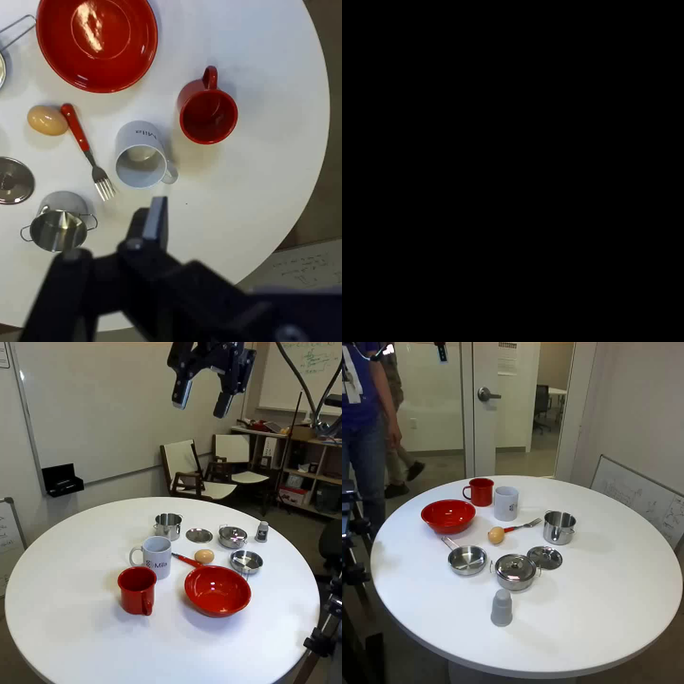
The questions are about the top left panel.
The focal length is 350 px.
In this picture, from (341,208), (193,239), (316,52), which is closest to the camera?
(316,52)

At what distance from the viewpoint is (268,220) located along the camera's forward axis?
29.36 inches

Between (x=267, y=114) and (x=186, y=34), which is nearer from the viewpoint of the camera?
(x=186, y=34)

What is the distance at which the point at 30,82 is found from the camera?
0.56m

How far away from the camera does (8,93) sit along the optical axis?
566 millimetres

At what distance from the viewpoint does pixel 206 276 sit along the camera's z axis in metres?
0.09

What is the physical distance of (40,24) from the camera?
1.567 feet

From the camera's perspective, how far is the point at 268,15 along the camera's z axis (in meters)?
0.54

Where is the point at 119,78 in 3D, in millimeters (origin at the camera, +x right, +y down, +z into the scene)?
(-78, -140, 536)

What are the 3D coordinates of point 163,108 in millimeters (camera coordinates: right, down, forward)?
(-12, -108, 600)

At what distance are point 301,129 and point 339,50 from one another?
85.8 centimetres

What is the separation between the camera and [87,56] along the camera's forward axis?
1.793 ft

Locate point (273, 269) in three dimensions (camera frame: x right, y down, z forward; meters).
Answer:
(0.484, 0.466, 1.605)

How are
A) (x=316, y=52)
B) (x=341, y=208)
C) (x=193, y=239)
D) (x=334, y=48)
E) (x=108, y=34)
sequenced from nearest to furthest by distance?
(x=108, y=34)
(x=316, y=52)
(x=193, y=239)
(x=334, y=48)
(x=341, y=208)

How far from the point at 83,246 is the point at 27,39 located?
1.308 feet

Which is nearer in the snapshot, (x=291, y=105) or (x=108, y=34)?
(x=108, y=34)

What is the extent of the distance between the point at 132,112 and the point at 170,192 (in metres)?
0.18

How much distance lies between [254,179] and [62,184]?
0.37 meters

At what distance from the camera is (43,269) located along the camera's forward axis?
2.452ft

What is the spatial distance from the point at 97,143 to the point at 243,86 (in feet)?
0.89

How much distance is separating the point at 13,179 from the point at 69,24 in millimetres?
284

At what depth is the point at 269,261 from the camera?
1656 mm

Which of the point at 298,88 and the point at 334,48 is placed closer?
the point at 298,88
